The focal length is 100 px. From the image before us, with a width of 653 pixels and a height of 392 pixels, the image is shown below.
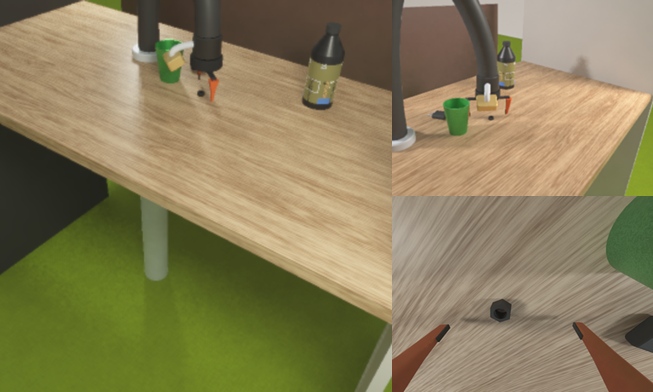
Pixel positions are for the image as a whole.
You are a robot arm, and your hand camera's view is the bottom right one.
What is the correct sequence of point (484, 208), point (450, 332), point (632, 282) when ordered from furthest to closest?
point (450, 332), point (632, 282), point (484, 208)

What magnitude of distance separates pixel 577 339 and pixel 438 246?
14.4 cm

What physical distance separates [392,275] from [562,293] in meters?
0.128

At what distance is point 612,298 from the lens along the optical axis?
8.6cm

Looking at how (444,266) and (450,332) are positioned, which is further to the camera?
(450,332)

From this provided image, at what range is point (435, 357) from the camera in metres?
0.124

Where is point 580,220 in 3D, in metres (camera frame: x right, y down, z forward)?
(0.034, -0.043, 0.060)

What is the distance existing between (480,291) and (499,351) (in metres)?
0.079

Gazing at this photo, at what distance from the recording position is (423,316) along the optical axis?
0.093 meters

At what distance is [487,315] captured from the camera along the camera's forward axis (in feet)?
0.305

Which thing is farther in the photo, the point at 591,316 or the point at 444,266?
the point at 591,316

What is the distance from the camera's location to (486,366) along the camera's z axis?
5.33 inches

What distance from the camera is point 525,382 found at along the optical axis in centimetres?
15.8

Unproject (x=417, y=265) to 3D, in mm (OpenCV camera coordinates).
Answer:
(-73, -20, 71)

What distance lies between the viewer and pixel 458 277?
0.249ft

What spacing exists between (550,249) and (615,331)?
10.8 cm

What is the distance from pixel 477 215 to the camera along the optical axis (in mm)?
58

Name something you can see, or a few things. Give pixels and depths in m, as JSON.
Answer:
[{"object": "nut", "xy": [498, 314], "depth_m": 0.088}]
